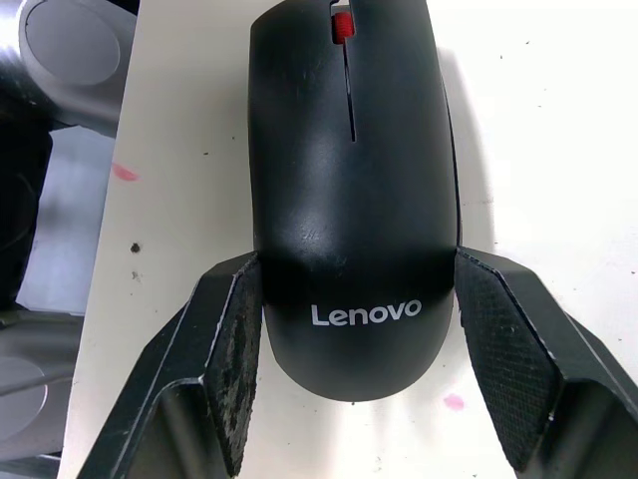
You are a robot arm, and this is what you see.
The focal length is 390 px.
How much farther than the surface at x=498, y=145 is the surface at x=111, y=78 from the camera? 14.5 cm
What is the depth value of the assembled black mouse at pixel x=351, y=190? 9.2 cm
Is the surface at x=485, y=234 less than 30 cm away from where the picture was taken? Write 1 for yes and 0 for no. 1
